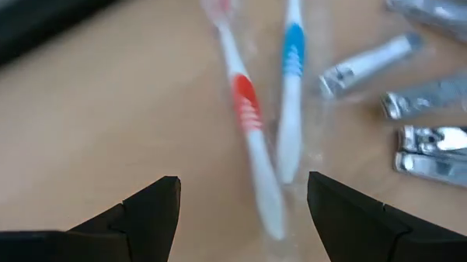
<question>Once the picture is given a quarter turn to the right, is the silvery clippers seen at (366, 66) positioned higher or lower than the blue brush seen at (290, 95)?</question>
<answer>Lower</answer>
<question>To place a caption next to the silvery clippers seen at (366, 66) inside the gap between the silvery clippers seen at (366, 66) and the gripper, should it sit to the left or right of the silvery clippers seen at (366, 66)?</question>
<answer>Left</answer>
